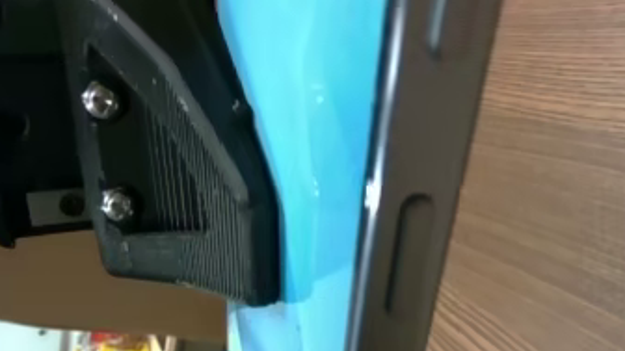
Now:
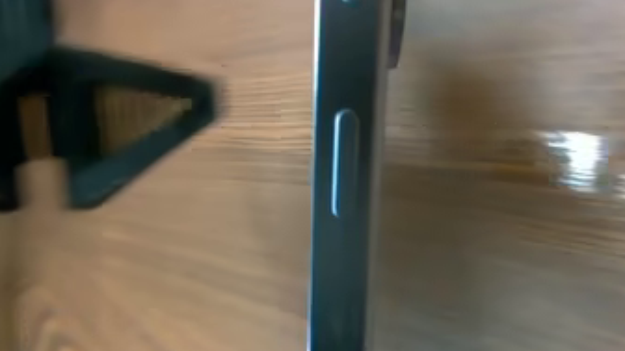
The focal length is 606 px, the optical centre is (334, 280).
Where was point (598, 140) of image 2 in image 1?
out of view
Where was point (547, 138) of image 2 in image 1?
out of view
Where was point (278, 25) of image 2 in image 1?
out of view
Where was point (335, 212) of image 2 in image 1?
moved
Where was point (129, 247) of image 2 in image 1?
hidden
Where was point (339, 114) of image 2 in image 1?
moved
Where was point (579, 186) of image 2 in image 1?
out of view
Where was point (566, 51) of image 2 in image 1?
out of view
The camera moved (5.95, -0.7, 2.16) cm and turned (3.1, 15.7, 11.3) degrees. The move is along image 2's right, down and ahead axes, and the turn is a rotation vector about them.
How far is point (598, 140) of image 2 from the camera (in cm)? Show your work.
Match in image 1: out of view, so can't triangulate
Depth by eye ~ 18.2 cm
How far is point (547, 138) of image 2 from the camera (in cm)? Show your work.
Match in image 1: out of view, so can't triangulate
Depth by eye ~ 19.5 cm
